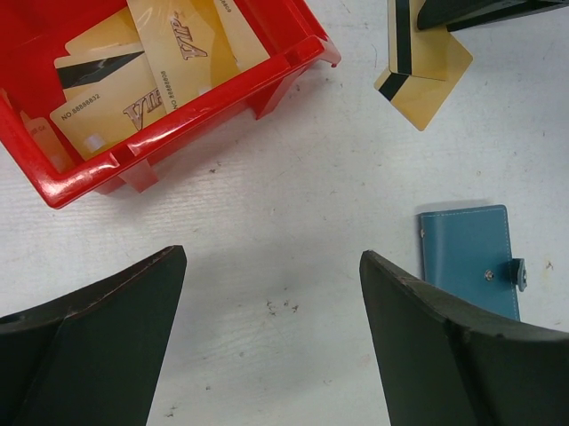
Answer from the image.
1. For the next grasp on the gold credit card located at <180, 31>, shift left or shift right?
Left.
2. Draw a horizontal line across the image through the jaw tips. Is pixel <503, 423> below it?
Yes.
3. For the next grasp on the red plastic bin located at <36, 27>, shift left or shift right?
Left.
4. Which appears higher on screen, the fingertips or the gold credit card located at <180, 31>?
The gold credit card located at <180, 31>.
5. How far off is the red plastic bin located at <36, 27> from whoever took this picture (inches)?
About 7.7 inches.
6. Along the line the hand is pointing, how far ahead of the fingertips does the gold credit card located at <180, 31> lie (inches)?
About 5.8 inches.
